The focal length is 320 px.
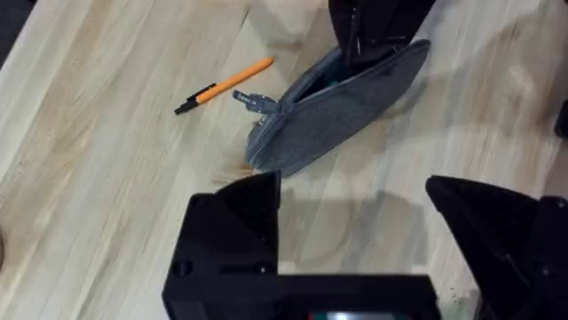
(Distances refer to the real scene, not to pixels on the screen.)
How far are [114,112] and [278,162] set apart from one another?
0.24 meters

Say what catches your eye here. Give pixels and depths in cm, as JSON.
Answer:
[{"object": "bag", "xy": [342, 101], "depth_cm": 33.3}, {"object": "pen", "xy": [225, 84], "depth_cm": 42.1}]

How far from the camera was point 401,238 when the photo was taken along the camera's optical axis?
37.3 cm

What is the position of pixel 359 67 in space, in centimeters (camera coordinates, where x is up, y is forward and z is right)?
(9.5, 32.0, 7.8)

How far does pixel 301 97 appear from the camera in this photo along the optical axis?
317 millimetres

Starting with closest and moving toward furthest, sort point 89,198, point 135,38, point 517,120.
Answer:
point 517,120, point 89,198, point 135,38

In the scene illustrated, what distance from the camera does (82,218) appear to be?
0.42 meters

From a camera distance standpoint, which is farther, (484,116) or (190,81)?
(190,81)

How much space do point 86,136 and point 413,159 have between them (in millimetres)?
426

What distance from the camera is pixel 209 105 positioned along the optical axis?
16.82 inches

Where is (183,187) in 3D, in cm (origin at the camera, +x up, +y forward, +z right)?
(-3.0, 41.0, -12.5)

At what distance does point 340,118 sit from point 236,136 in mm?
138

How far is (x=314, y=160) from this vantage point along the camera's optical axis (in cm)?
40.0

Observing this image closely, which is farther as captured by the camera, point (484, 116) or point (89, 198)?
point (89, 198)

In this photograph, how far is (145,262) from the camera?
1.306 ft

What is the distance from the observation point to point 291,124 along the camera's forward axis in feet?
1.06

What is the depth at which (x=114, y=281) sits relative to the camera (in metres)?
0.40

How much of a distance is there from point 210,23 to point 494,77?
1.229 feet
